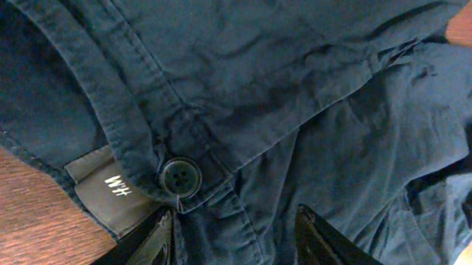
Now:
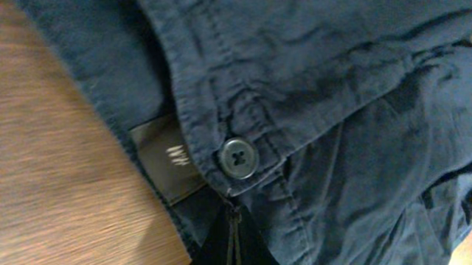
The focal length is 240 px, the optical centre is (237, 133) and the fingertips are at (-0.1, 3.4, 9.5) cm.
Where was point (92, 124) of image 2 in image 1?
[21, 169]
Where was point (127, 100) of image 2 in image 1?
[49, 140]
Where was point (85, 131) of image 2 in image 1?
[13, 177]
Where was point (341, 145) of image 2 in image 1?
[295, 154]
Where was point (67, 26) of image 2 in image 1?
out of view
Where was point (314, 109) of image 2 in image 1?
[262, 121]
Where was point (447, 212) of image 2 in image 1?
[439, 217]
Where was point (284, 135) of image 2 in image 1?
[229, 151]
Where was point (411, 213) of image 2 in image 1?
[396, 221]
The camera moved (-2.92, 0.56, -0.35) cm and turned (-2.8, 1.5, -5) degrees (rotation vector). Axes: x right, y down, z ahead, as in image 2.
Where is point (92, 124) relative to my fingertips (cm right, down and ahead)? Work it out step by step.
Same point in image 1: (21, 169)
Lens distortion: small
With the camera's turn undone = (21, 169) rotated by (2.8, -1.5, 5) degrees = (8, 138)
Parallax in x = 8 - 92 = -84 px
Pixels from centre = 8 - 237 = -229 px
Depth = (focal length · move right - pixels from centre · move ahead) / parallax = (240 · (-2.92) - (-229) · (-0.35)) / (-84) = (-700.8 - 80.15) / (-84) = -780.95 / (-84) = 9.3 cm
Right of the camera = (x - centre x) · depth / focal length = (92 - 237) · 9.3 / 240 = -5.6 cm
Down from the camera = (y - centre y) · depth / focal length = (124 - 133) · 9.3 / 240 = -0.3 cm
From the fingertips = (right, down, depth) - fingertips = (-5.6, -0.3, 9.3) - (-0.1, 3.4, 9.5) = (-5.5, -3.7, -0.2) cm
If I closed now, would that point be between the fingertips? no
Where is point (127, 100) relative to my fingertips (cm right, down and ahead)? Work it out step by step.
Same point in image 1: (49, 140)
Lens distortion: small
With the camera's turn undone = (49, 140) rotated by (2.8, -1.5, 5) degrees = (39, 111)
Parallax in x = 39 - 127 = -88 px
Pixels from centre = 39 - 237 = -198 px
Depth = (focal length · move right - pixels from centre · move ahead) / parallax = (240 · (-2.92) - (-198) · (-0.35)) / (-88) = (-700.8 - 69.3) / (-88) = -770.1 / (-88) = 8.8 cm
Right of the camera = (x - centre x) · depth / focal length = (127 - 237) · 8.8 / 240 = -4.0 cm
Down from the camera = (y - centre y) · depth / focal length = (100 - 133) · 8.8 / 240 = -1.2 cm
From the fingertips = (right, down, depth) - fingertips = (-4.0, -1.2, 8.8) - (-0.1, 3.4, 9.5) = (-3.9, -4.6, -0.7) cm
If I closed now, would that point be between the fingertips? no
